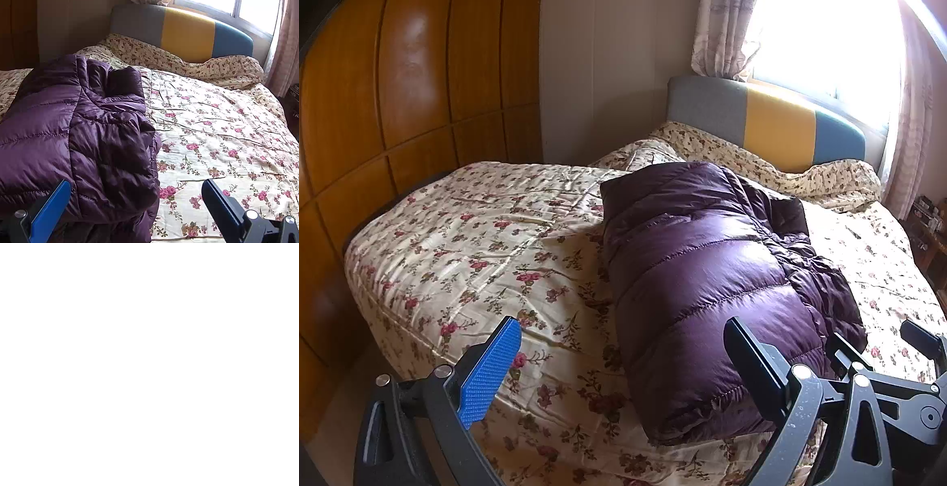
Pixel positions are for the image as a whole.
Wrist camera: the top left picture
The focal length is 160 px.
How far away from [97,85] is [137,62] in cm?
89.4

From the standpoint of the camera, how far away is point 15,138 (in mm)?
119

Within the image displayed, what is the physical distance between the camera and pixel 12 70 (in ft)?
1.693

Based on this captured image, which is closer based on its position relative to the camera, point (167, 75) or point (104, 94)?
point (104, 94)

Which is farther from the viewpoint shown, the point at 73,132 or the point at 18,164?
the point at 73,132

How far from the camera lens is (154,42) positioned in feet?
3.360

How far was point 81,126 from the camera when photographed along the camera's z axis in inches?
6.19

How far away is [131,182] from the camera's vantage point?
5.13 inches

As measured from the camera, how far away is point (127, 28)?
99.4 cm

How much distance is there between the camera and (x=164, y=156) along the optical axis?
0.928 feet

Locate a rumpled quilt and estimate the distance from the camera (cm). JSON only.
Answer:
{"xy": [226, 69], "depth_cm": 106.1}

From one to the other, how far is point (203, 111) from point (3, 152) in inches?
18.01

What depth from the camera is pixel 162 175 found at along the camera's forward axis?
0.246m

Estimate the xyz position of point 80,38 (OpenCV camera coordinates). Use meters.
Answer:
(-0.649, -0.837, 1.322)

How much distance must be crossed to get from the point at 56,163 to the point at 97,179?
3.9 centimetres

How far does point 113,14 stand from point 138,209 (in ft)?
4.041

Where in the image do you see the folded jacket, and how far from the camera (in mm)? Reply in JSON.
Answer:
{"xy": [73, 144], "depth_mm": 140}

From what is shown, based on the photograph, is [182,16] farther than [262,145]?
Yes

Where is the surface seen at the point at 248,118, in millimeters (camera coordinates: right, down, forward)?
(335, -18, 464)
